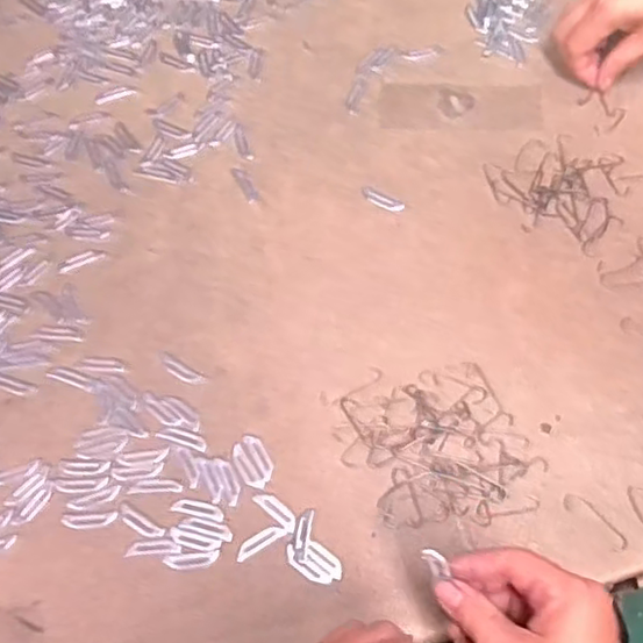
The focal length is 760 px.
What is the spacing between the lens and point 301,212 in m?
0.60

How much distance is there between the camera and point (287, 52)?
0.68m

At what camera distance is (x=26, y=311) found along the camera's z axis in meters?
0.56

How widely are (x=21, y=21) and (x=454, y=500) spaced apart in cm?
56.3

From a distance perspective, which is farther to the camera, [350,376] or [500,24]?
[500,24]

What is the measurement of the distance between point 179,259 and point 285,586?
9.91 inches

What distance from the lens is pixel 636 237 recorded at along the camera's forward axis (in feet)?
1.90

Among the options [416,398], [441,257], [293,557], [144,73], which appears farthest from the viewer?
[144,73]

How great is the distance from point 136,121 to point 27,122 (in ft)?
0.30

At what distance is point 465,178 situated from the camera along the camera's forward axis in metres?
0.61

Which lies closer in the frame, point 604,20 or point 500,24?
point 604,20

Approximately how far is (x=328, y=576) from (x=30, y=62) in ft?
1.67

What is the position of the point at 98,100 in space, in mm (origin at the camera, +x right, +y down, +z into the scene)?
(-187, -183, 663)

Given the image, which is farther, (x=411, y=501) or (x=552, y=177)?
(x=552, y=177)

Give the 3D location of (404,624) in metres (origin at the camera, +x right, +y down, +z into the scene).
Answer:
(0.050, 0.185, 0.448)

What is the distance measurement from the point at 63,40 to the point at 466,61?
34.6 centimetres

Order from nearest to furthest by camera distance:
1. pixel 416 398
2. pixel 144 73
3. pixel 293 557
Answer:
pixel 293 557 → pixel 416 398 → pixel 144 73

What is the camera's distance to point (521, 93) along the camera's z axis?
2.130 feet

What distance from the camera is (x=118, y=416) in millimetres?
523

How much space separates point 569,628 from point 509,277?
0.965ft

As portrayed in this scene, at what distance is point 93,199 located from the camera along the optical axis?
0.61 metres

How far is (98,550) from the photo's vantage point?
18.88 inches

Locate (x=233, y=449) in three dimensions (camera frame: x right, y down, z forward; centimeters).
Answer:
(-6.0, 8.7, 51.2)
